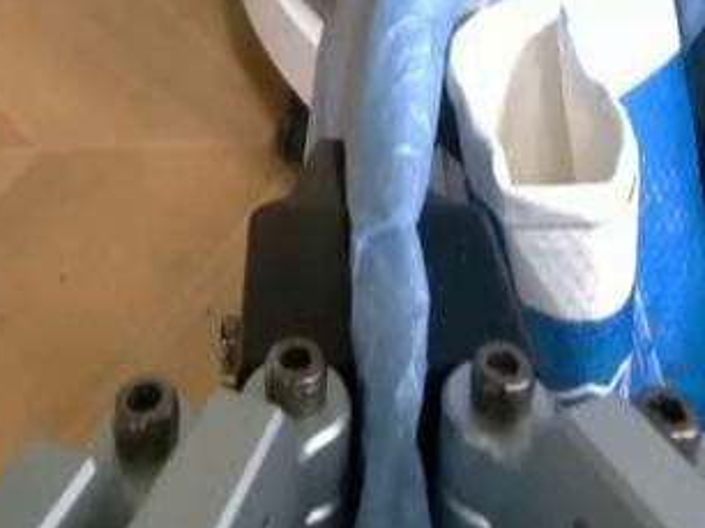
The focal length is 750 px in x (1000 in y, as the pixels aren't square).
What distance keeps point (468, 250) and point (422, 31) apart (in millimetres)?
25

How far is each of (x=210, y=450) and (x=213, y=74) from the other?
1.686 ft

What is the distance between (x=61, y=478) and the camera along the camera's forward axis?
0.261 ft

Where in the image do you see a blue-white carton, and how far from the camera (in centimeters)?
(574, 192), 14.7 centimeters

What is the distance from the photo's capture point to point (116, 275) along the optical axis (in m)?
0.494

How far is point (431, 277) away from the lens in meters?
0.107

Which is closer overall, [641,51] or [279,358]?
[279,358]

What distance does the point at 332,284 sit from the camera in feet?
0.344

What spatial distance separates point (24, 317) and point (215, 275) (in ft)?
0.412

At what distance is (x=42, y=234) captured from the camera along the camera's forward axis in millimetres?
497

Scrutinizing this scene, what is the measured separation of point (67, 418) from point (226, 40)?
254 millimetres

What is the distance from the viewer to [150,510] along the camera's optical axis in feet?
0.241

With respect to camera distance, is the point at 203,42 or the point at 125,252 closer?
the point at 125,252

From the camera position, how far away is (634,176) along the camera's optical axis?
0.148 m

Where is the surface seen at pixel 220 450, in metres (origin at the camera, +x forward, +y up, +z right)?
(0.079, -0.015, -0.014)

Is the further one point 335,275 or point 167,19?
point 167,19

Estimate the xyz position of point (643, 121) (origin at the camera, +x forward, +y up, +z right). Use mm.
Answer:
(184, 26, 70)

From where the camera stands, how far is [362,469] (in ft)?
0.316
